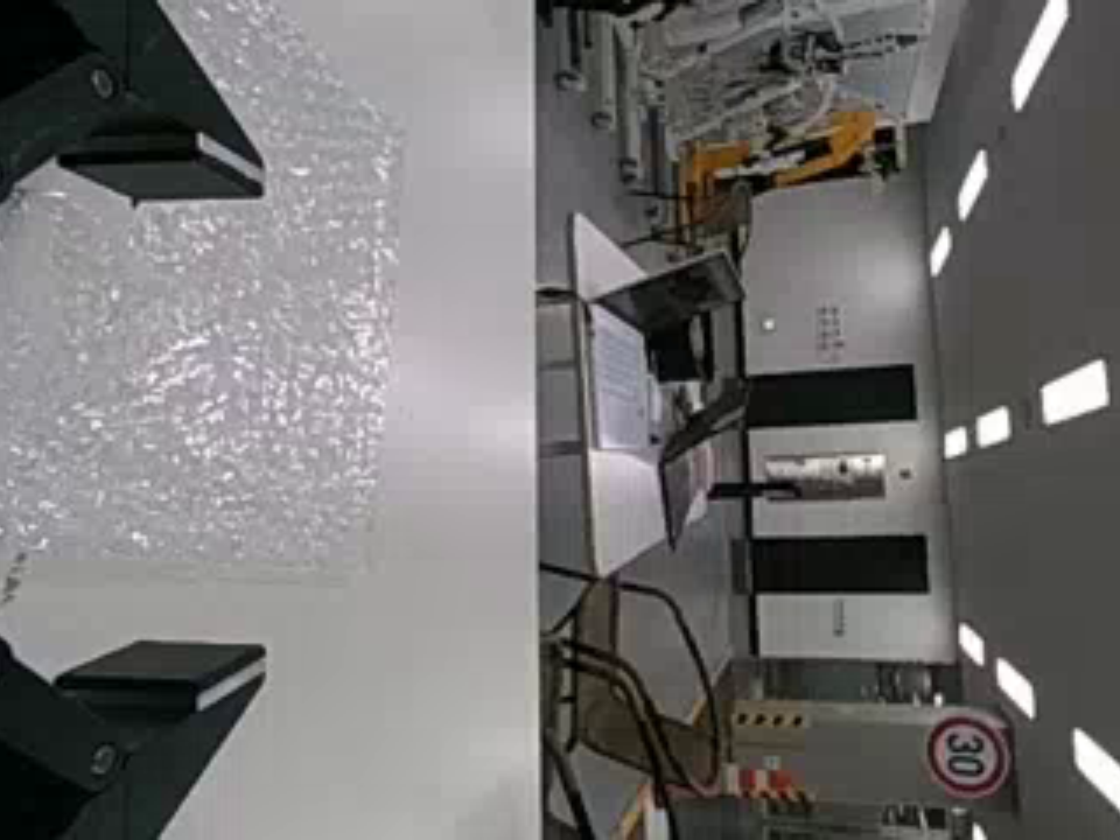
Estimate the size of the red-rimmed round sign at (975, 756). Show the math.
Physical span ≈ 43.1 cm
Endpoints: (929, 756), (1009, 756)
Apparent span = 1009 - 929 = 80 px
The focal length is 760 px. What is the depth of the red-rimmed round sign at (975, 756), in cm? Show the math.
Depth = focal length · physical span / apparent span = 760 · 43.1 / 80 = 409.4 cm
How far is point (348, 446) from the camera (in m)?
0.370
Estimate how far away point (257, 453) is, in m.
0.311
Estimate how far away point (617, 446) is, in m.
1.327
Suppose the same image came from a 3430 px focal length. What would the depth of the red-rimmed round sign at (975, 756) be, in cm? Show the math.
Depth = focal length · physical span / apparent span = 3430 · 43.1 / 80 = 1847.9 cm
